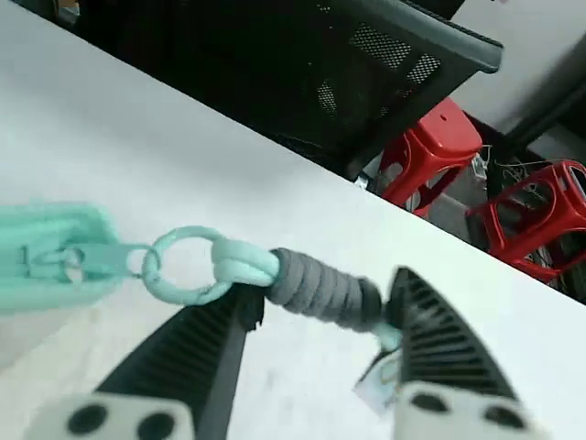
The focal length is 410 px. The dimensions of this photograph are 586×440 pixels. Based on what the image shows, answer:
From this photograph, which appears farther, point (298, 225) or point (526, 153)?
point (526, 153)

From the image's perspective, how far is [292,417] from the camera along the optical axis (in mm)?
300

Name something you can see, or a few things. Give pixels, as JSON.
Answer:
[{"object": "pull cord", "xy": [316, 287]}]

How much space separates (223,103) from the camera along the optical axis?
0.54 meters

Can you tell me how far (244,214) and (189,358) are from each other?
288 millimetres

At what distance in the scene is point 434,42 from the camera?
1.182 ft

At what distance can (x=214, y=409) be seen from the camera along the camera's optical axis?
0.281 feet

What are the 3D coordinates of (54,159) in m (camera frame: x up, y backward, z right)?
(0.048, -0.327, -0.195)

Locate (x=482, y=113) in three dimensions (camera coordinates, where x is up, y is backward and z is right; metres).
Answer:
(0.566, -2.192, 0.953)

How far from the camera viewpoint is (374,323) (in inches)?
4.92

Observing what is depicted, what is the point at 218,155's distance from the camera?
400 millimetres

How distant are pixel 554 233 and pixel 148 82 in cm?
161.6

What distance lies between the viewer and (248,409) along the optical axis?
29.0 centimetres

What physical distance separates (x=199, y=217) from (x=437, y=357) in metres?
0.29

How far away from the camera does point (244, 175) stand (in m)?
0.40

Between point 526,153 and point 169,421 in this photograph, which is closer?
point 169,421

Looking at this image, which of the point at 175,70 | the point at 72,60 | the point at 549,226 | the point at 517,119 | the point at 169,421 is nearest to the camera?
the point at 169,421

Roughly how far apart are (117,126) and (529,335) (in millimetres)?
468
